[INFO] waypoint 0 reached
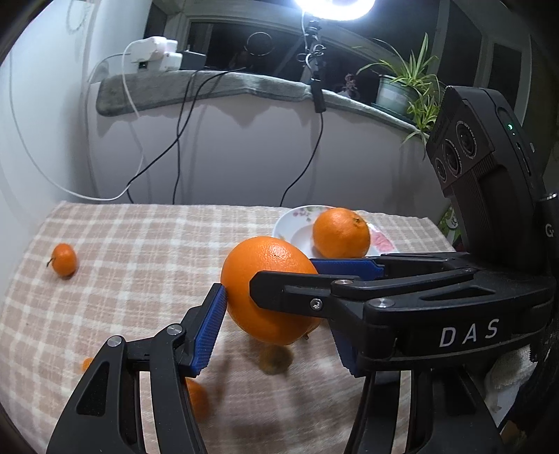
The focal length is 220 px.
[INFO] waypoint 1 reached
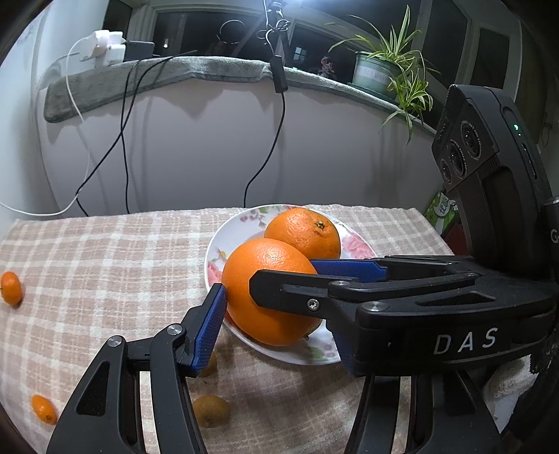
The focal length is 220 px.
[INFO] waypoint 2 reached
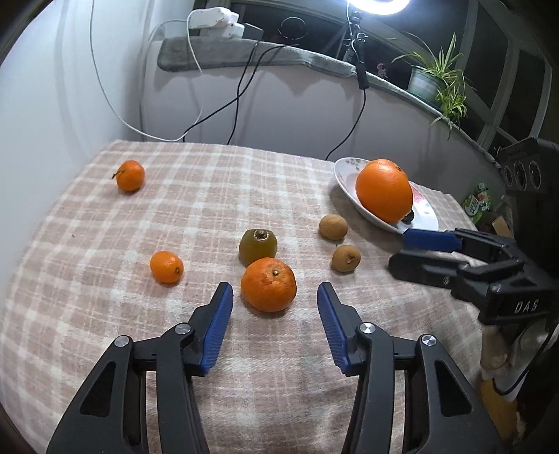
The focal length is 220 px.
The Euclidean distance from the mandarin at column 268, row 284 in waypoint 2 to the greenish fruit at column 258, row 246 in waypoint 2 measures 40mm.
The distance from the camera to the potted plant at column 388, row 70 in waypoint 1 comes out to 353mm.
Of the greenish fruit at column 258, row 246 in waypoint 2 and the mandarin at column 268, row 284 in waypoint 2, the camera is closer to the mandarin.
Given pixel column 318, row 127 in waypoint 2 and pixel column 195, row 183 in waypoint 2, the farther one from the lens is pixel column 318, row 127 in waypoint 2.
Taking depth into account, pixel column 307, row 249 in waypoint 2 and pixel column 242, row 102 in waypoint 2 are 383mm apart.
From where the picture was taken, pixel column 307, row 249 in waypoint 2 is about 209mm away.
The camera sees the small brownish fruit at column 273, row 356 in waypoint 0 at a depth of 151mm.
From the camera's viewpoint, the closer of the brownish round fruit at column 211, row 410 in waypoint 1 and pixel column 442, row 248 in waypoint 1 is the brownish round fruit at column 211, row 410 in waypoint 1.
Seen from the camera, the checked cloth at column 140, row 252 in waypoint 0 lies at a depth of 217mm.
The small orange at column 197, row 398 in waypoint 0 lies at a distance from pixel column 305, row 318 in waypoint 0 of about 93mm.
